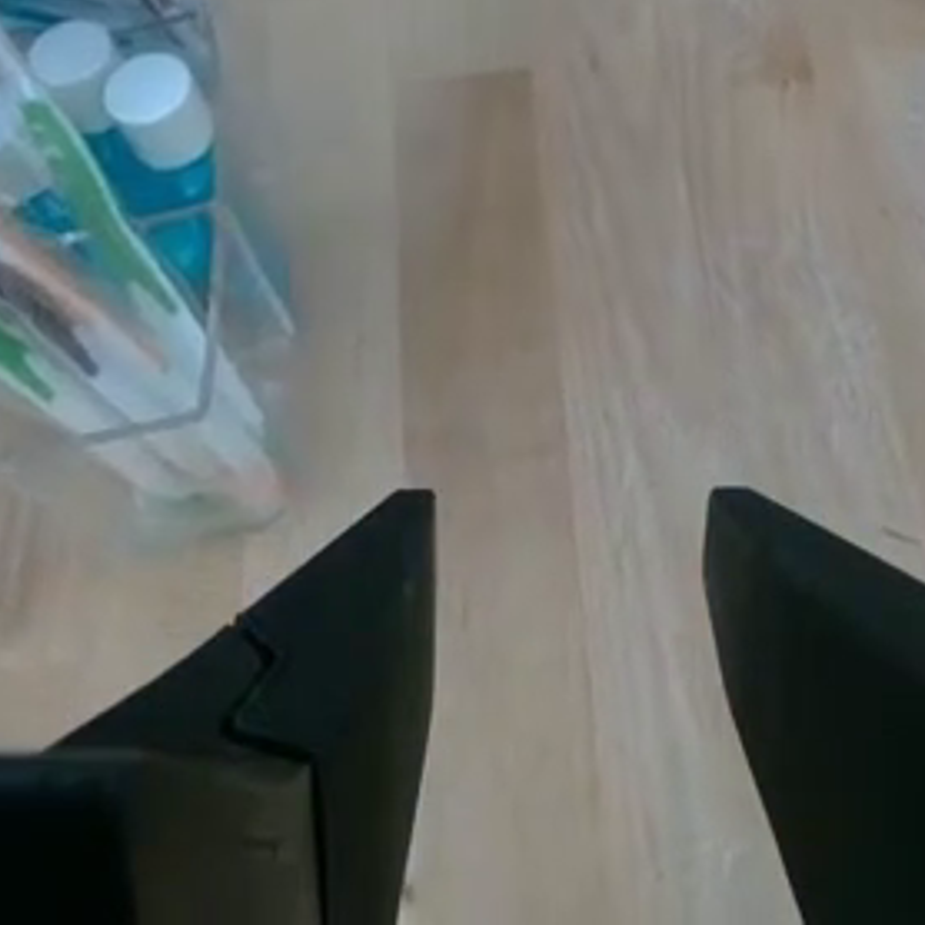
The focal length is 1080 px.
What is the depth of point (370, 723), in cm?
7.3
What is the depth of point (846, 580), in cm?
8.2
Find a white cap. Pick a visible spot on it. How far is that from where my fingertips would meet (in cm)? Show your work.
Where the fingertips would meet: at (564, 525), depth ~ 11.0 cm
White cap: at (158, 104), depth ~ 26.2 cm
Ahead = object depth - fingertip depth = 26.2 - 11.0 = 15.2 cm
Right of the fingertips ~ -8.5 cm
Down from the fingertips ~ -7.6 cm
Distance = sqrt(ahead**2 + right**2 + down**2) = sqrt(15.2**2 + (-8.5)**2 + (-7.6)**2) = 19.0 cm
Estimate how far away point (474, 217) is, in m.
0.348
